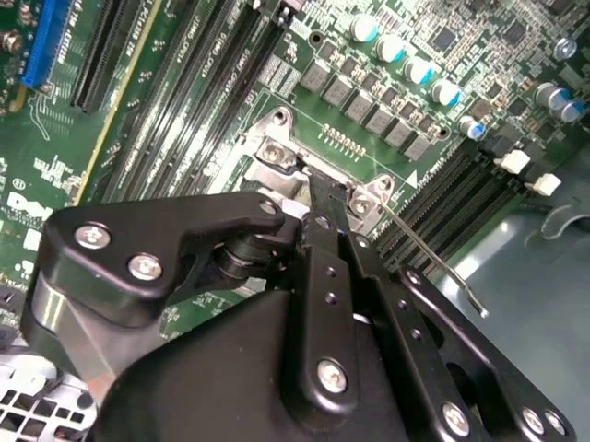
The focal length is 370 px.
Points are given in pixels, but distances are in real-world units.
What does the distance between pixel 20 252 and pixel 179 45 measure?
13.2 cm

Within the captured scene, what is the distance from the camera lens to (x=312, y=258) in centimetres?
9.5

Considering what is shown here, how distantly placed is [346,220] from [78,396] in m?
0.247

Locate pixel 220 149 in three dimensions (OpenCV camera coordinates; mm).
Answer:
(-31, -29, 154)

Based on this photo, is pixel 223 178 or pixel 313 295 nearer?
pixel 313 295

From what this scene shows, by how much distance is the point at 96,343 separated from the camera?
2.43 inches

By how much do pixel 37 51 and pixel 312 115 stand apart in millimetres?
101

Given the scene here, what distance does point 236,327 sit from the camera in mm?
71

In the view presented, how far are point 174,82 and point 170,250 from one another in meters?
0.089

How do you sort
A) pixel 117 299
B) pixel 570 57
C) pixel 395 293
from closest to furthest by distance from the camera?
pixel 117 299, pixel 395 293, pixel 570 57

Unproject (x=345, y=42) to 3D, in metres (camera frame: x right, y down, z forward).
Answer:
(0.019, -0.066, 0.135)

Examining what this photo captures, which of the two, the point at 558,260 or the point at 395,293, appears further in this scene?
the point at 558,260

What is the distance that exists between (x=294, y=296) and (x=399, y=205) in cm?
10.3

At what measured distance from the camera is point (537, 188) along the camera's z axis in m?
0.149

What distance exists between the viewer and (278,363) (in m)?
0.069

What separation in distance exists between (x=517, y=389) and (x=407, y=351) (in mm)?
35

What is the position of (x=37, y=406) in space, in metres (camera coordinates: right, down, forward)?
(-0.173, 0.127, 0.244)

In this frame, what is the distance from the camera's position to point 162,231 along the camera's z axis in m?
0.080

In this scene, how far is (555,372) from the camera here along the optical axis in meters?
0.133

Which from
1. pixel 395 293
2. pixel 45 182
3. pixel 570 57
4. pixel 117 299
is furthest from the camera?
pixel 45 182

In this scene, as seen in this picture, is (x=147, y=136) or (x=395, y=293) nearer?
(x=395, y=293)

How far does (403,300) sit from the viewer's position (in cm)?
9.6

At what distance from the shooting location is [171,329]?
0.210m
